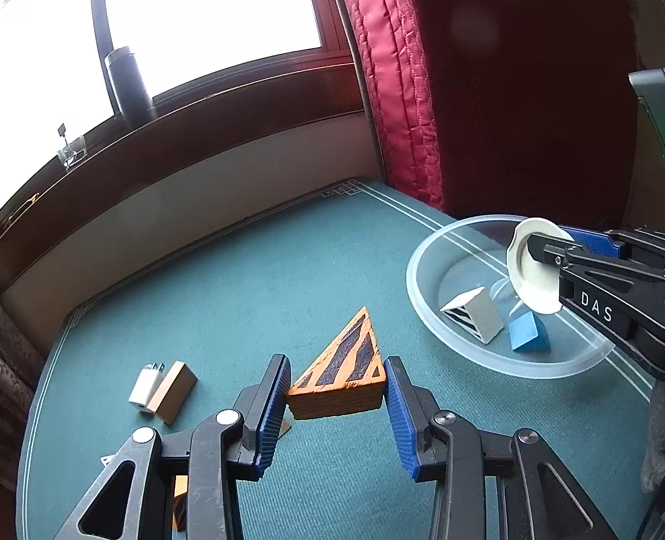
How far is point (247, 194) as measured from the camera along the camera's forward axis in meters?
0.551

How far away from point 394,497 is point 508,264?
181 millimetres

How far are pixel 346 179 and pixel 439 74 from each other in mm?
340

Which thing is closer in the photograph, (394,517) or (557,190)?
(394,517)

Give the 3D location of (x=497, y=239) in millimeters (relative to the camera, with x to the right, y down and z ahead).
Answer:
(208, -41, 321)

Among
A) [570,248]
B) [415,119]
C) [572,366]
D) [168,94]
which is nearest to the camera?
[570,248]

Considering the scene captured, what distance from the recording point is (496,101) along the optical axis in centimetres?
32.6

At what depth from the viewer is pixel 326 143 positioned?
0.558 metres

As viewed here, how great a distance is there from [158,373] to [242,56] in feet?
2.158

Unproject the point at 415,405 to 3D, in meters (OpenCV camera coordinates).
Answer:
(0.026, 0.042, 0.081)

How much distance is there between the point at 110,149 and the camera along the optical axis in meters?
0.382

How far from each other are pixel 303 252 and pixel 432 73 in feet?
1.014

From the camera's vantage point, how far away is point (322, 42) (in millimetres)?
552

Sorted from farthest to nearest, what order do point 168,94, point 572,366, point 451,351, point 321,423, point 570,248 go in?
point 168,94 > point 451,351 > point 321,423 > point 572,366 > point 570,248

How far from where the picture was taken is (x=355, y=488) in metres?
0.149

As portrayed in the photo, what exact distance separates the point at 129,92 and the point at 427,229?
0.597m

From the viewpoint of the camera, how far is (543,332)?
193 mm

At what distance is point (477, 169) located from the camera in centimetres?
38.0

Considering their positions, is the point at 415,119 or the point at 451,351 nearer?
the point at 451,351

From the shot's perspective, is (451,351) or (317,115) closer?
(451,351)

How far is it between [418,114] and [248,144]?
0.316m

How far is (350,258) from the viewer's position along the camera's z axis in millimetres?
368

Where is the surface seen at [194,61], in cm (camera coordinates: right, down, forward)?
(-30.9, -47.5, 46.6)
